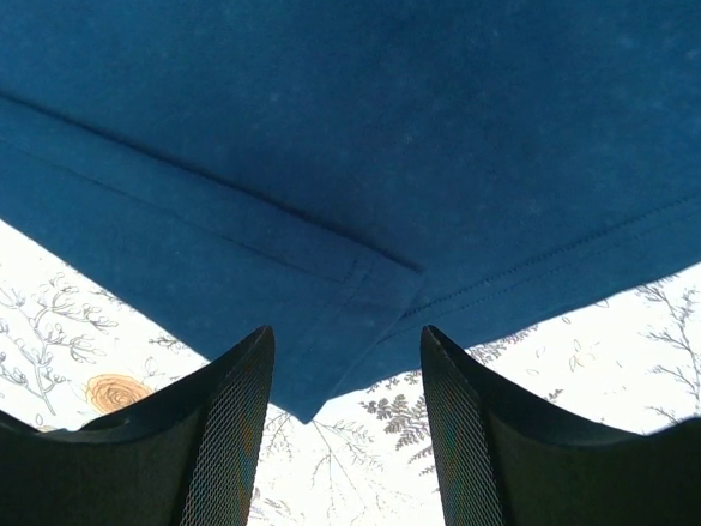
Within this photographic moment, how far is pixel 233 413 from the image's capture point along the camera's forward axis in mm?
97

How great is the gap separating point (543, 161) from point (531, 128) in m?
0.011

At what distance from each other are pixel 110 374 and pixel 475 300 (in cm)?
17.3

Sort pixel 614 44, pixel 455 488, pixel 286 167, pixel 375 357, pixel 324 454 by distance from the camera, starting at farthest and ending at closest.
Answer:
pixel 324 454 > pixel 375 357 > pixel 286 167 > pixel 614 44 > pixel 455 488

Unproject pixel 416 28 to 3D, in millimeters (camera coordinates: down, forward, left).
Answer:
(-64, 128, -18)

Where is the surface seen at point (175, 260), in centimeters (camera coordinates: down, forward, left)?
(-0.1, 17.6, 6.6)

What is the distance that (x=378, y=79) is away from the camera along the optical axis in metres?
0.137

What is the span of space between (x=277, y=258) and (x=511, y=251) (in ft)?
0.273

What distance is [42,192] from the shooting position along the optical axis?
163 millimetres

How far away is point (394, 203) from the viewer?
15.8cm

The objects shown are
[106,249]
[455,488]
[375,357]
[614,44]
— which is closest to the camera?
[455,488]

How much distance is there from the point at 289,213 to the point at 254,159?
2.2cm

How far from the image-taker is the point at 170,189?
0.160m

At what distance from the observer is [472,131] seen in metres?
0.142

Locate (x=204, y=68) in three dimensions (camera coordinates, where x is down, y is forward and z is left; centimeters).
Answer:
(-5.7, 13.9, 4.3)

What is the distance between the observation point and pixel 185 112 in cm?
14.7

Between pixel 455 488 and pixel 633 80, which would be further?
pixel 633 80

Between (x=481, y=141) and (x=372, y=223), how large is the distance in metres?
0.044

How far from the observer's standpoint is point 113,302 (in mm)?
198

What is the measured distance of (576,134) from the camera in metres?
0.140

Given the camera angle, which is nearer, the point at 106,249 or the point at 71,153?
the point at 71,153

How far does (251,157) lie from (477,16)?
7.8 centimetres

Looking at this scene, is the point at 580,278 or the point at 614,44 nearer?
the point at 614,44
